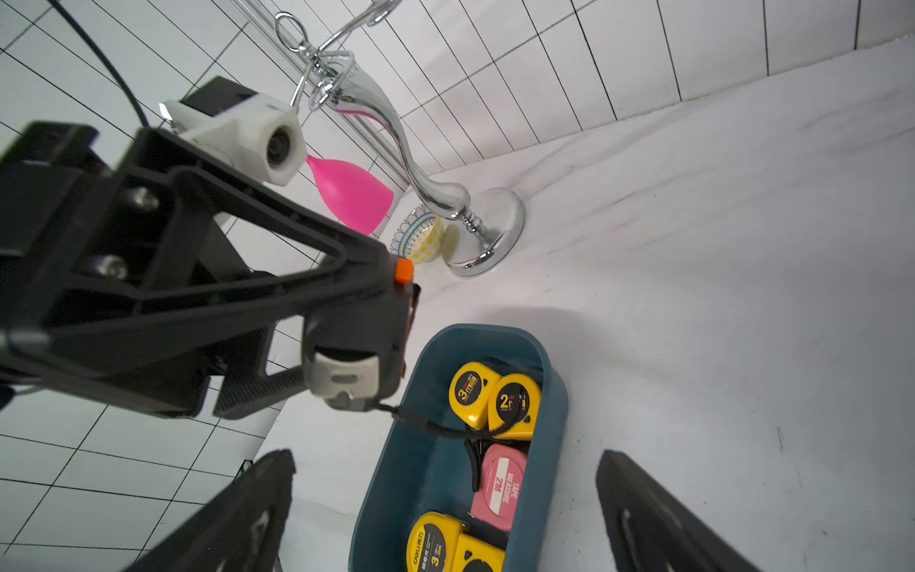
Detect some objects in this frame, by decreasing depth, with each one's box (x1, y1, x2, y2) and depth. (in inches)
blue plastic bin: [349, 324, 568, 572], 13.8 in
yellow tape measure: [449, 362, 501, 430], 13.4 in
yellow tape measure: [488, 374, 541, 440], 12.1 in
pink tape measure: [470, 444, 527, 531], 11.1 in

